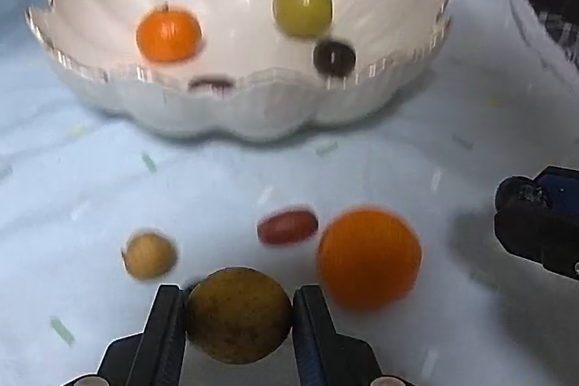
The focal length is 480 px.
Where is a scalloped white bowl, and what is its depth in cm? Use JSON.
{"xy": [120, 92], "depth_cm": 23.1}
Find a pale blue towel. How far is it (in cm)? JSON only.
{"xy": [11, 193], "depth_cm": 25.0}
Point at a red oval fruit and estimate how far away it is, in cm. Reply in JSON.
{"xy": [286, 226], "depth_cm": 22.2}
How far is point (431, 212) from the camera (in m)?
0.235
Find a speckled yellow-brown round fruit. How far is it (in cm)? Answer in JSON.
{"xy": [237, 314], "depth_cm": 11.1}
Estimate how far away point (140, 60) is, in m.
0.337
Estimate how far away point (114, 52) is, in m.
0.340
